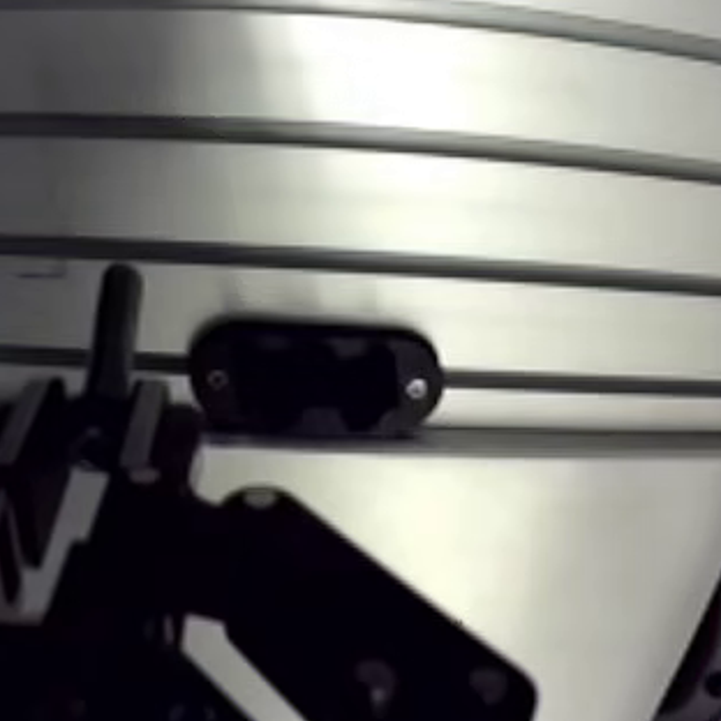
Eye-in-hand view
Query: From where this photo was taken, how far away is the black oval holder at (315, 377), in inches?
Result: 13.6 inches
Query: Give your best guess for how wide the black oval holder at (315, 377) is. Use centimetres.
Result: 4.7 centimetres
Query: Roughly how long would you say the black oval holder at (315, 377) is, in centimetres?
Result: 10.5 centimetres
